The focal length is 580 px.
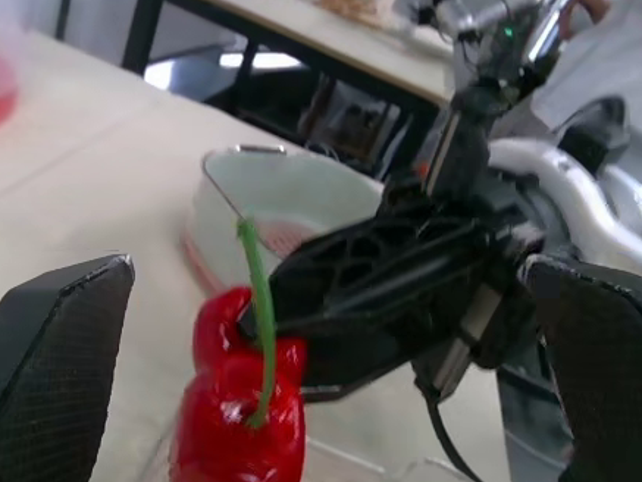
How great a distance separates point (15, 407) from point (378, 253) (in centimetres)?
9.9

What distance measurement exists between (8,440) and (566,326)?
0.08m

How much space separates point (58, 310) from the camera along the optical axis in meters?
0.07

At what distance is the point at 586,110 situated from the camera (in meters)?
0.19

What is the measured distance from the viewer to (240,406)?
4.04 inches

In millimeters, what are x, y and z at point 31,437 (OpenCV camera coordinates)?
(-31, 21, 61)

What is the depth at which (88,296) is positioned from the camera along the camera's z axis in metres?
0.08

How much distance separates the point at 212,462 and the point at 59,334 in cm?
4.3

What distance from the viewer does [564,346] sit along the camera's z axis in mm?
92

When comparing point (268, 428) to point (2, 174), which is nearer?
point (268, 428)

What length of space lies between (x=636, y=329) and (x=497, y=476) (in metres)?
0.29

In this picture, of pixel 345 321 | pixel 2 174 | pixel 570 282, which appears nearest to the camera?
pixel 570 282

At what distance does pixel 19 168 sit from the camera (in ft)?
1.41

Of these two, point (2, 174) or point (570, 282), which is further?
point (2, 174)

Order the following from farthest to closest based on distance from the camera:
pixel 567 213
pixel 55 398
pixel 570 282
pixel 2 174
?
pixel 2 174 > pixel 567 213 > pixel 570 282 > pixel 55 398

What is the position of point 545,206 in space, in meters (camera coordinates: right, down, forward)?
(0.063, -0.010, 0.167)

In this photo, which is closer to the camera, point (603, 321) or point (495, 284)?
point (603, 321)

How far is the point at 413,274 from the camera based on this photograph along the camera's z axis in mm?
141

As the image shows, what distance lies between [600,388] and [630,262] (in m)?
0.08

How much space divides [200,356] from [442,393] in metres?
0.10

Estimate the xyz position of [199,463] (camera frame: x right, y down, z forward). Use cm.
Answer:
(-2.1, 3.9, 10.0)

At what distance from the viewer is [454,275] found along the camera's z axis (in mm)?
150

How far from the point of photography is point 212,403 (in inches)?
4.01
